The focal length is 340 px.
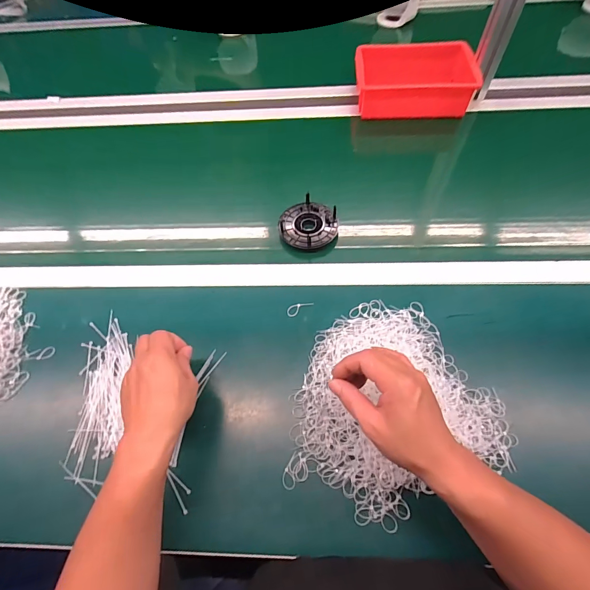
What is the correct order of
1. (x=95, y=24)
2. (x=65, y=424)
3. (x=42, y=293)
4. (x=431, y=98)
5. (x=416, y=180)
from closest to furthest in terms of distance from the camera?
(x=65, y=424) → (x=42, y=293) → (x=431, y=98) → (x=416, y=180) → (x=95, y=24)

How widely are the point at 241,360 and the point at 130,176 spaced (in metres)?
0.843

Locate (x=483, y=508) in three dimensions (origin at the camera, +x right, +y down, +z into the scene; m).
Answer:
(0.157, 0.178, 0.282)

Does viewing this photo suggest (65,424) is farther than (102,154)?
No

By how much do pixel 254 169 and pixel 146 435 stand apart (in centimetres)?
93.8

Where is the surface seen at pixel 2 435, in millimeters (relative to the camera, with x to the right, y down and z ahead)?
(-393, 188, 453)

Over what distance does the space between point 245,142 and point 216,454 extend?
3.076 feet

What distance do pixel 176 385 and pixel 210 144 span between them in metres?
0.930

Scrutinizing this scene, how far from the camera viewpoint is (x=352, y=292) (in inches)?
20.77

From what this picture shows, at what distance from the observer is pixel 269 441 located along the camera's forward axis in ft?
1.392

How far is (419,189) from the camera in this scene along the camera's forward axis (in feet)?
3.232

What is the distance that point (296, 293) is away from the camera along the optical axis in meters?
0.527

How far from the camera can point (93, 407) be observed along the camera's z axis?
0.455 m

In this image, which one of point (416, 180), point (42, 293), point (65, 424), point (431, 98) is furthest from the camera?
point (416, 180)

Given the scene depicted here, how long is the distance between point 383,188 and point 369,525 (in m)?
0.842

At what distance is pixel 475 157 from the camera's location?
169.6 cm

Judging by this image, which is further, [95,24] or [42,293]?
[95,24]

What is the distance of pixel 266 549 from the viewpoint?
37.0 centimetres

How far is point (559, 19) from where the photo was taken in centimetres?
100.0

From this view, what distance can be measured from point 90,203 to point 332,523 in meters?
1.044

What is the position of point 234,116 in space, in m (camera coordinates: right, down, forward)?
(-0.183, -0.543, 1.025)

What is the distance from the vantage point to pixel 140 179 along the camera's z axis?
41.68 inches

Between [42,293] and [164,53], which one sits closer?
[42,293]
